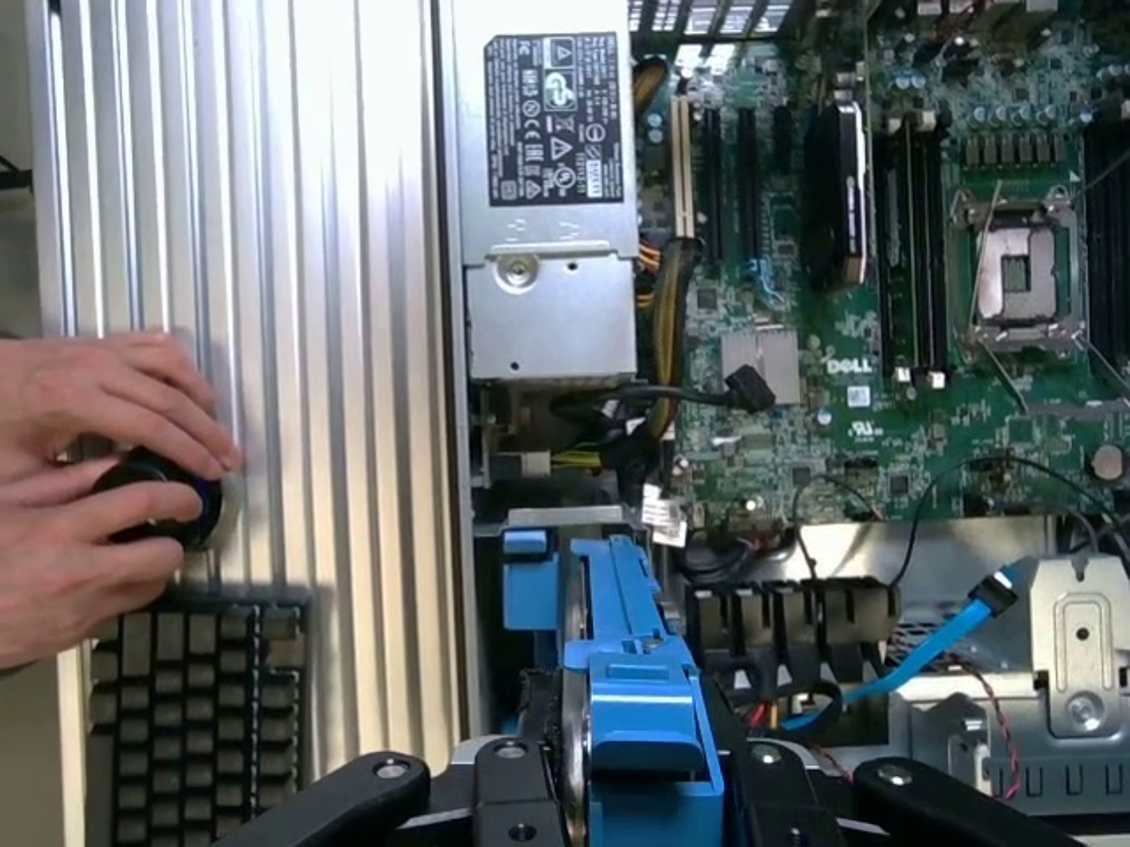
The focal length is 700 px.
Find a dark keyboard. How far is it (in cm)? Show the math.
Location: (198, 697)
Endpoints: (90, 719), (302, 726)
Size in pixels = √((302 − 90)² + (726 − 719)²) = 212 px
Real size ≈ 12.2 cm
Distance from the camera = focal length × real size ÷ size in pixels = 700 × 12.2 ÷ 212 = 40.3 cm
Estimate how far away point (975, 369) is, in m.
0.411
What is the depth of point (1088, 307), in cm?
40.9
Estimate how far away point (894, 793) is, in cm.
9.1
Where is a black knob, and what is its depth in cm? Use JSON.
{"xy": [143, 466], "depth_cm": 37.6}
